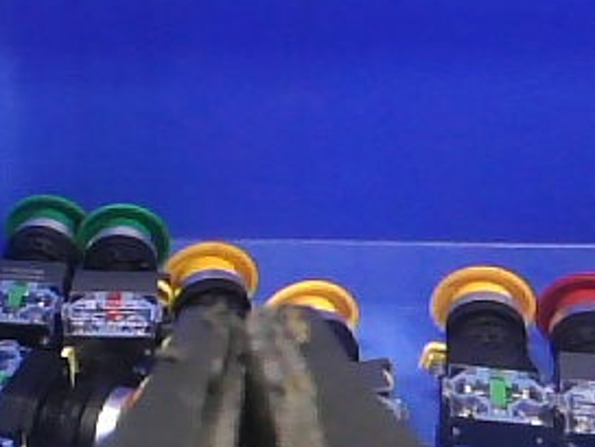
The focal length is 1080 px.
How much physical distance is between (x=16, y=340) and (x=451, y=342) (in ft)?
0.494

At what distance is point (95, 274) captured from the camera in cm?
39.5

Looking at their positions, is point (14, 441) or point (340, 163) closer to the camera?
point (14, 441)

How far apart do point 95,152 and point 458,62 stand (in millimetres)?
152

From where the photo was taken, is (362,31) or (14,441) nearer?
(14,441)

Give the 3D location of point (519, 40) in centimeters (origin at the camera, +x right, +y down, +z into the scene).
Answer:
(8.7, -7.2, 42.4)

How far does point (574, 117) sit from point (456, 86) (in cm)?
5.1

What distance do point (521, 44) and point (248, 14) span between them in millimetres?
108

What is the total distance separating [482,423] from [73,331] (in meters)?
0.139

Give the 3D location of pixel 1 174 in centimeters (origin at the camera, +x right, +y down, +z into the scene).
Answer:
(-11.8, -1.9, 42.4)

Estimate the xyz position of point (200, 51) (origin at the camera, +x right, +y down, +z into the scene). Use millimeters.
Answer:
(-38, -68, 421)

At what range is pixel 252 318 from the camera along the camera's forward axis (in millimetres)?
118

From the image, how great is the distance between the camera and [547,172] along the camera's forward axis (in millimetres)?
455

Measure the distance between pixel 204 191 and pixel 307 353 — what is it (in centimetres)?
34.9

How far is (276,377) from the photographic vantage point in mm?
103

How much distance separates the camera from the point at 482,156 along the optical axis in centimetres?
45.0

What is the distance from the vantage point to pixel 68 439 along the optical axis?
0.339m

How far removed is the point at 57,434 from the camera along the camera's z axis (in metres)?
0.340

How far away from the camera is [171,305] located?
15.71 inches

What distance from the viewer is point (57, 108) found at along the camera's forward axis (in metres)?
0.431
